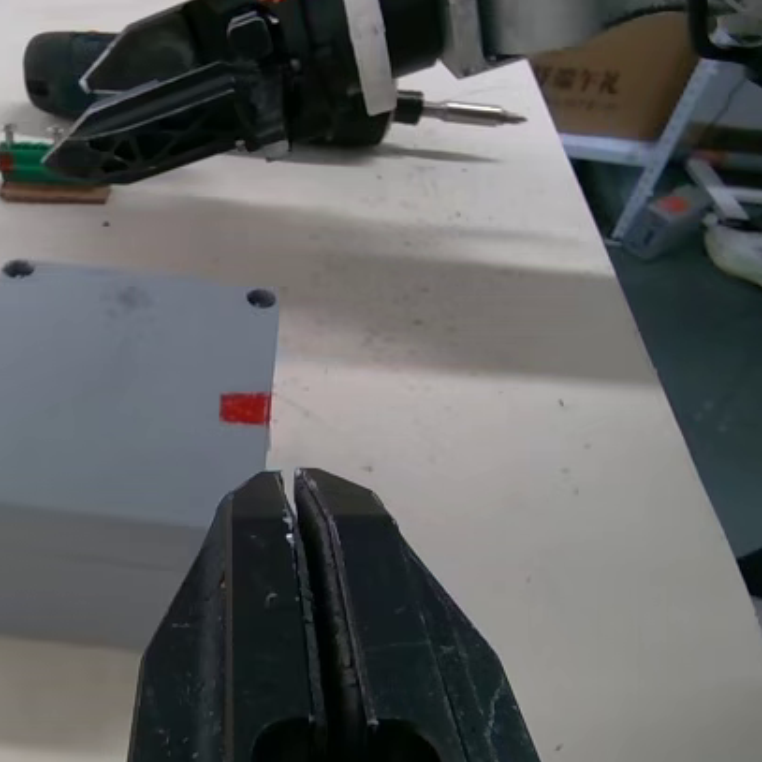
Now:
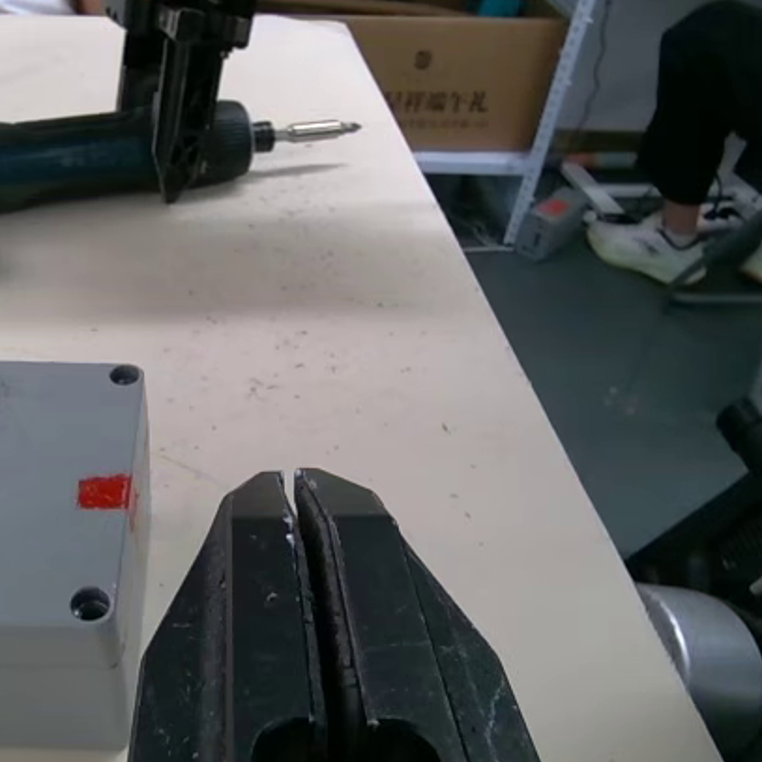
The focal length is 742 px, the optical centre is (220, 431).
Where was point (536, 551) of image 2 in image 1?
[645, 539]
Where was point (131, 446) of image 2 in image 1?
[270, 368]
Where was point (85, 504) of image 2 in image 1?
[227, 418]
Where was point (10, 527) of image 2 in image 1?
[148, 429]
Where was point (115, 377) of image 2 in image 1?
[252, 299]
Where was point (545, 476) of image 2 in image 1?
[662, 466]
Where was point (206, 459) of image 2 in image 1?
[318, 401]
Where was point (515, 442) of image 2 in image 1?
[634, 428]
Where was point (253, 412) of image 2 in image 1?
[368, 362]
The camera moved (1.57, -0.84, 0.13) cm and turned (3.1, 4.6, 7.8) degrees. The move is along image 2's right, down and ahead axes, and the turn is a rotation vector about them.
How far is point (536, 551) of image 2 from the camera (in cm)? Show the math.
Same point in image 1: (645, 539)
Lens distortion: small
Corrected for the turn = (645, 539) rotated by (-3.1, -4.6, -7.8) degrees = (585, 522)
Disparity in x = 585 - 536 = 49 px
Pixels from centre = 585 - 220 = 365 px
Depth = (focal length × move right - pixels from centre × move ahead) / disparity = (742 × 1.57 - 365 × 0.13) / 49 = (1164.94 - 47.45) / 49 = 1117.49 / 49 = 22.8 cm
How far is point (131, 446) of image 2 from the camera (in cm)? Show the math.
Same point in image 1: (270, 368)
Lens distortion: small
Corrected for the turn = (270, 368) rotated by (-3.1, -4.6, -7.8) degrees = (204, 406)
Disparity in x = 204 - 131 = 73 px
Pixels from centre = 204 - 220 = -16 px
Depth = (focal length × move right - pixels from centre × move ahead) / disparity = (742 × 1.57 - (-16) × 0.13) / 73 = (1164.94 - (-2.08)) / 73 = 1167.02 / 73 = 16.0 cm
